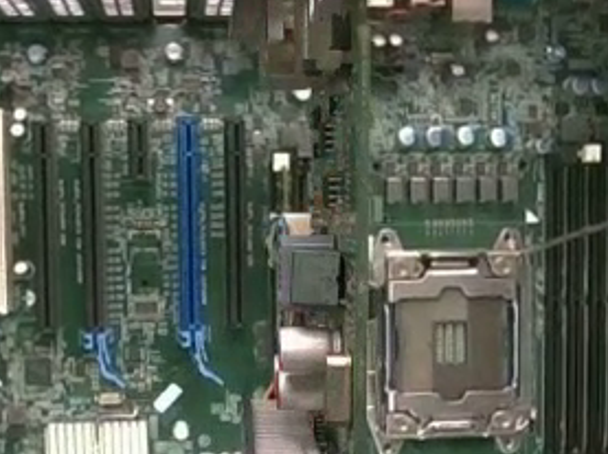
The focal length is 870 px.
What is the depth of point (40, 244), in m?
0.371
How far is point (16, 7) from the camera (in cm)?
34.4
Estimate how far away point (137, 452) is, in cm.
37.4
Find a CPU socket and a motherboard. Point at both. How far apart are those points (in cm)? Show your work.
CPU socket: pixel (455, 334), depth: about 38.6 cm
Motherboard: pixel (159, 229), depth: about 37.6 cm
Difference across the image: about 13.9 cm
Depth difference = 38.6 - 37.6 = 1.0 cm
Total distance = sqrt(difference across the image^2 + depth difference^2) = sqrt(13.9^2 + 1.0^2) = 13.9 cm
